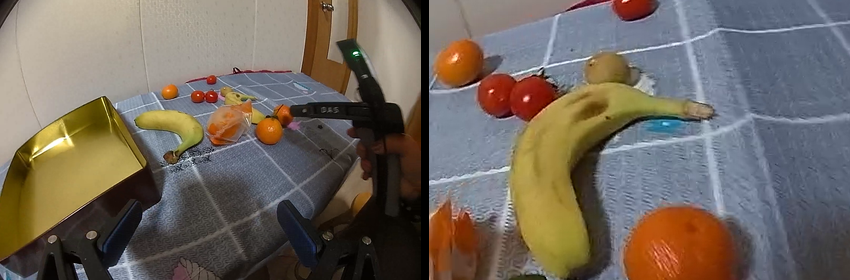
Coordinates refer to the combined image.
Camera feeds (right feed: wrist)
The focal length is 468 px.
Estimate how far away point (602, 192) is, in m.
0.223
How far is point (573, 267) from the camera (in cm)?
18.0
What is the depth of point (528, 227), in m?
0.185
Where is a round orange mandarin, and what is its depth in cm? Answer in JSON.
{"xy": [681, 259], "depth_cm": 15.3}
